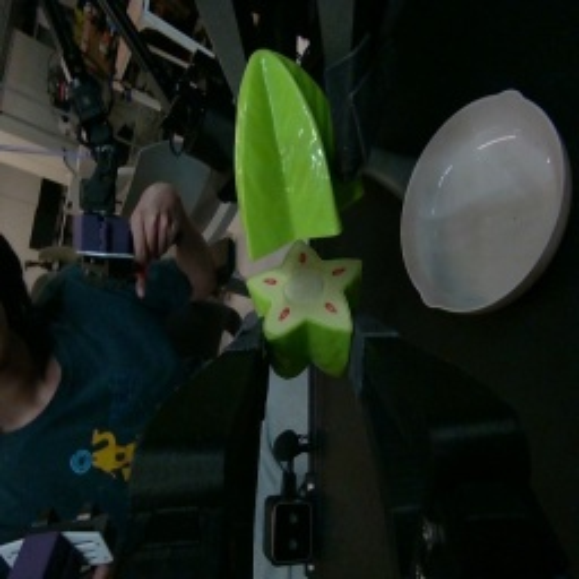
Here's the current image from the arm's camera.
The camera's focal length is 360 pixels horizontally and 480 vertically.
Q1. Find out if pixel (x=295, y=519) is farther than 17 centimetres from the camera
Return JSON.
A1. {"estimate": true}

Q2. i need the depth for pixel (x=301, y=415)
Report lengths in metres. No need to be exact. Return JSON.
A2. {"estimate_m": 0.43}

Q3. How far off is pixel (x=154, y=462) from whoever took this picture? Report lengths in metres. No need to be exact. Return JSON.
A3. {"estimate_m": 0.07}

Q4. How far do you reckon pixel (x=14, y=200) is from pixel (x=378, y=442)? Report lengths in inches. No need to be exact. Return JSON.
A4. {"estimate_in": 209}

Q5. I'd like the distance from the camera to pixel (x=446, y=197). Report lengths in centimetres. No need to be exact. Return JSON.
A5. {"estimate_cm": 29}

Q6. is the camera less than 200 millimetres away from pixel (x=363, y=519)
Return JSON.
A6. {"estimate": false}

